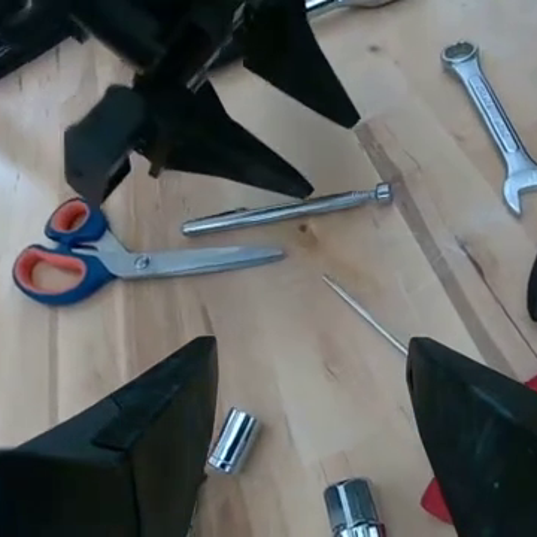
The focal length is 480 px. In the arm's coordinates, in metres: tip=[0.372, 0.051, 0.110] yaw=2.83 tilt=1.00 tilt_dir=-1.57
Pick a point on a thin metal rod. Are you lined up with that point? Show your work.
Thin metal rod: at (345, 296)
Spot straight below the gripper: (414, 454)
Gap right in the image ≈ -0.021 m
Gap up in the image ≈ 0.076 m
Image right, in the arm's axes = (cos(yaw), sin(yaw)) = (cos(2.83), sin(2.83)) = (-0.952, 0.307)
Image up, in the arm's axes = (-sin(yaw), cos(yaw)) = (-0.307, -0.952)
Move = gap right · image right + gap up · image up = -0.021 · (-0.952, 0.307) + 0.076 · (-0.307, -0.952) = (-0.003, -0.079) m
New position = tip + move = (0.372, 0.051) + (-0.003, -0.079) = (0.369, -0.028) m
Distance to move = √((-0.003)² + (-0.079)²) = 0.079 m
Lined up (within 0.02 m)? 0.079 ≥ 0.02, so no
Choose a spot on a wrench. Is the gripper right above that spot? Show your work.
Wrench: at (527, 176)
Spot straight below the gripper: (414, 454)
Gap right in the image ≈ 0.074 m
Gap up in the image ≈ 0.120 m
Image right, in the arm's axes = (cos(yaw), sin(yaw)) = (cos(2.83), sin(2.83)) = (-0.952, 0.307)
Image up, in the arm's axes = (-sin(yaw), cos(yaw)) = (-0.307, -0.952)
Move = gap right · image right + gap up · image up = 0.074 · (-0.952, 0.307) + 0.120 · (-0.307, -0.952) = (-0.107, -0.092) m
New position = tip + move = (0.372, 0.051) + (-0.107, -0.092) = (0.265, -0.041) m
Distance to move = √((-0.107)² + (-0.092)²) = 0.141 m
Lined up (within 0.02 m)? 0.141 ≥ 0.02, so no
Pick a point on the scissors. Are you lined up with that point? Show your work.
Scissors: at (90, 254)
Spot straight below the gripper: (414, 454)
Gap right in the image ≈ -0.186 m
Gap up in the image ≈ 0.139 m
Image right, in the arm's axes = (cos(yaw), sin(yaw)) = (cos(2.83), sin(2.83)) = (-0.952, 0.307)
Image up, in the arm's axes = (-sin(yaw), cos(yaw)) = (-0.307, -0.952)
Move = gap right · image right + gap up · image up = -0.186 · (-0.952, 0.307) + 0.139 · (-0.307, -0.952) = (0.134, -0.189) m
New position = tip + move = (0.372, 0.051) + (0.134, -0.189) = (0.506, -0.138) m
Distance to move = √(0.134² + (-0.189)²) = 0.232 m
Lined up (within 0.02 m)? 0.232 ≥ 0.02, so no
